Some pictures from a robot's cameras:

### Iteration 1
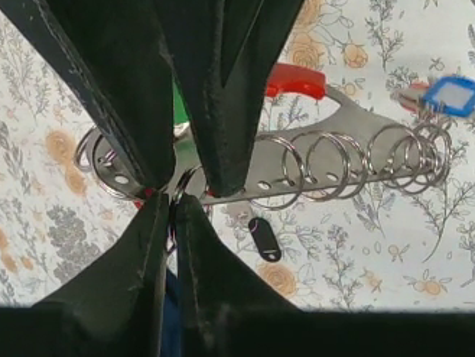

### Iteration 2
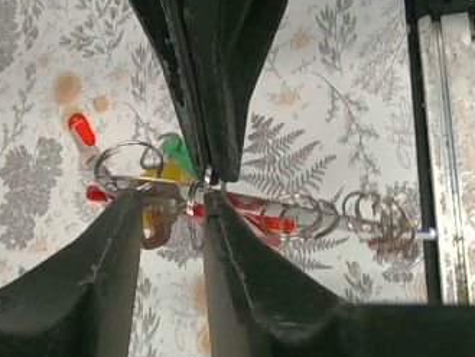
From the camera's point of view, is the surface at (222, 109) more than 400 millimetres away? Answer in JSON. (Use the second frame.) {"result": false}
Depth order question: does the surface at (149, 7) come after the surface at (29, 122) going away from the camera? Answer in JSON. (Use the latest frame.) {"result": false}
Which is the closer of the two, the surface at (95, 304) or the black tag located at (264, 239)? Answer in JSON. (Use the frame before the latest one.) {"result": "surface at (95, 304)"}
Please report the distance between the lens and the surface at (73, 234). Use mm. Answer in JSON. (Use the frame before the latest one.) {"result_mm": 655}
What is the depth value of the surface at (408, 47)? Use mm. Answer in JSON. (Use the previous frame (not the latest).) {"result_mm": 394}
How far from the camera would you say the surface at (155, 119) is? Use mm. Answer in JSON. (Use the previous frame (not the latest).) {"result_mm": 145}
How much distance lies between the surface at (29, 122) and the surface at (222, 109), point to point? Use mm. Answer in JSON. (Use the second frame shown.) {"result_mm": 520}
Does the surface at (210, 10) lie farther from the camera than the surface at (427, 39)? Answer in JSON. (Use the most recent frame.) {"result": false}
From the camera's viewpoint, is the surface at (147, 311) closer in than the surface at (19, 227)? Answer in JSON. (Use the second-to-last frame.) {"result": true}
